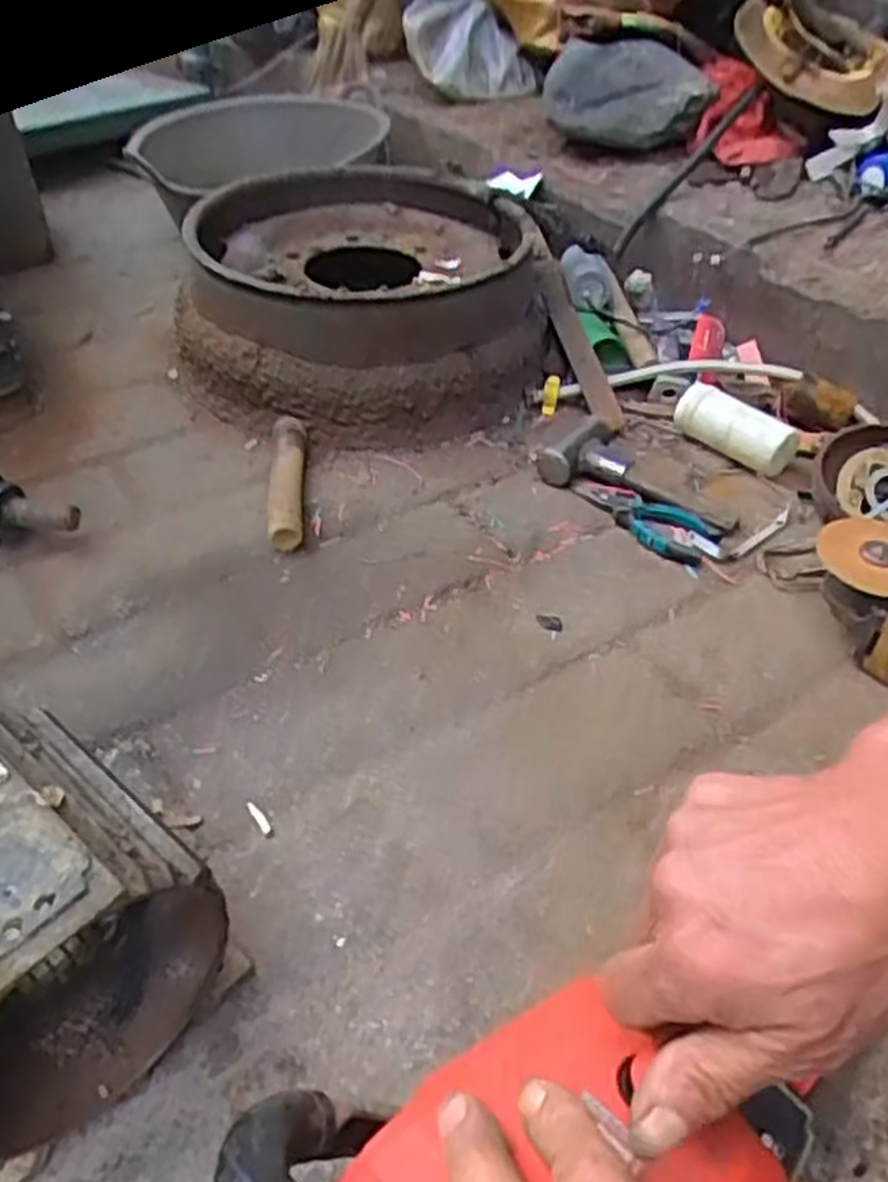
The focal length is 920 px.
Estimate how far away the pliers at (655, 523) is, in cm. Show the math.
Edge pixels: (570, 486), (721, 558)
True size across the view ≈ 16.0 cm
Size in the image = √((721 - 570)² + (558 - 486)²) = 167 px
Depth = focal length · true size / size in the image = 920 · 16.0 / 167 = 88.1 cm
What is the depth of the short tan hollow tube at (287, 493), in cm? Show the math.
Edge pixels: (288, 416), (284, 553)
True size across the view ≈ 13.5 cm
Size in the image = √((288 - 284)² + (553 - 416)²) = 137 px
Depth = focal length · true size / size in the image = 920 · 13.5 / 137 = 90.7 cm
